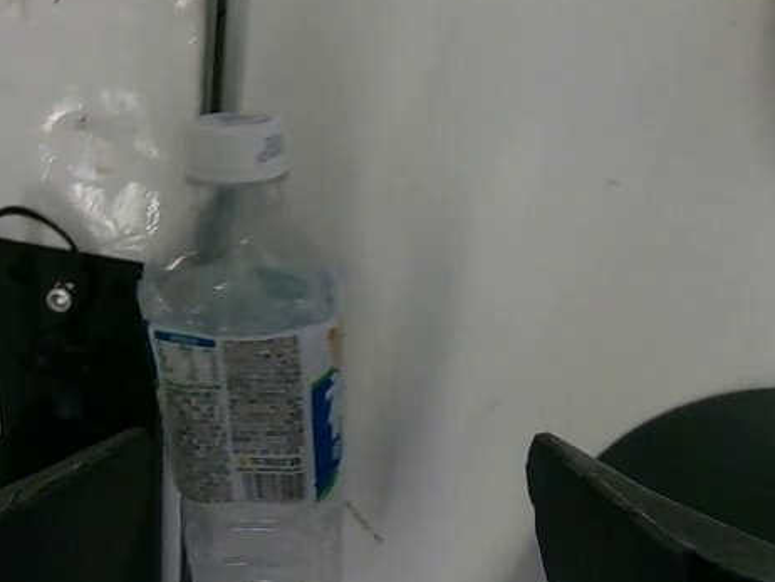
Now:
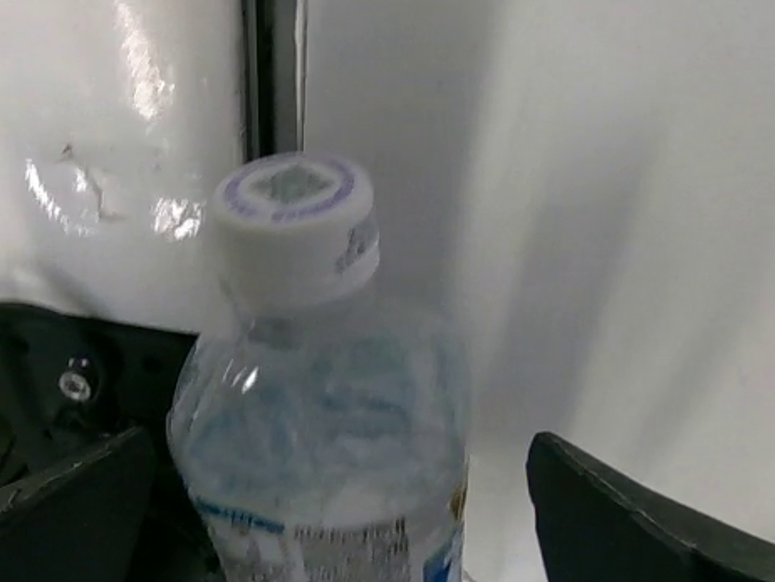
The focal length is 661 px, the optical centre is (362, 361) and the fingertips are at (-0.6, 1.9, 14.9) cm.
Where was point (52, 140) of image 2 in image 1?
[73, 113]
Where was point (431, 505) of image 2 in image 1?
[313, 329]
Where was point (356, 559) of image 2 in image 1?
[264, 374]
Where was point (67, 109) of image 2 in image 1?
[87, 91]
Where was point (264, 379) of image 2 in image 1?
[207, 242]
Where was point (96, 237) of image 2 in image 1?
[91, 187]
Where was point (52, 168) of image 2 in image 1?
[69, 134]
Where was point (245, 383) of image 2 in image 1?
[195, 246]
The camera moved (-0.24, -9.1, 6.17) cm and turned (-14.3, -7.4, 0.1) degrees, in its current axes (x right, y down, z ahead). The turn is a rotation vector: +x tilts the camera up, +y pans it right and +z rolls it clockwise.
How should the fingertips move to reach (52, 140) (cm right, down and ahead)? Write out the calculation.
Same point in image 1: (73, 113)
Lens distortion: small
Without the rotation = (73, 113) rotated by (14.3, 7.4, -0.1) degrees = (138, -80)
Disparity in y = -80 - 140 = -220 px
Pixels from centre = -80 - 361 = -441 px
Depth = (focal length × move down - pixels from centre × move ahead) / disparity = (661 × (-9.1) - (-441) × 6.17) / (-220) = (-6015.1 - (-2720.97)) / (-220) = -3294.13 / (-220) = 15.0 cm
Right of the camera = (x - centre x) × depth / focal length = (52 - 362) × 15.0 / 661 = -7.0 cm
Down from the camera = (y - centre y) × depth / focal length = (140 - 361) × 15.0 / 661 = -5.0 cm
From the fingertips = (right, down, depth) - fingertips = (-7.0, -5.0, 15.0) - (-0.6, 1.9, 14.9) = (-6.4, -6.9, 0.1) cm
Between the fingers? no
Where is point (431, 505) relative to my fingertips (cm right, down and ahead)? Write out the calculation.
Same point in image 1: (313, 329)
Lens distortion: small
Without the rotation = (313, 329) rotated by (14.3, 7.4, -0.1) degrees = (398, 158)
Disparity in y = 158 - 505 = -347 px
Pixels from centre = 158 - 361 = -203 px
Depth = (focal length × move down - pixels from centre × move ahead) / disparity = (661 × (-9.1) - (-203) × 6.17) / (-347) = (-6015.1 - (-1252.51)) / (-347) = -4762.59 / (-347) = 13.7 cm
Right of the camera = (x - centre x) × depth / focal length = (431 - 362) × 13.7 / 661 = 1.4 cm
Down from the camera = (y - centre y) × depth / focal length = (505 - 361) × 13.7 / 661 = 3.0 cm
From the fingertips = (right, down, depth) - fingertips = (1.4, 3.0, 13.7) - (-0.6, 1.9, 14.9) = (2.0, 1.1, -1.2) cm
Between the fingers? maybe
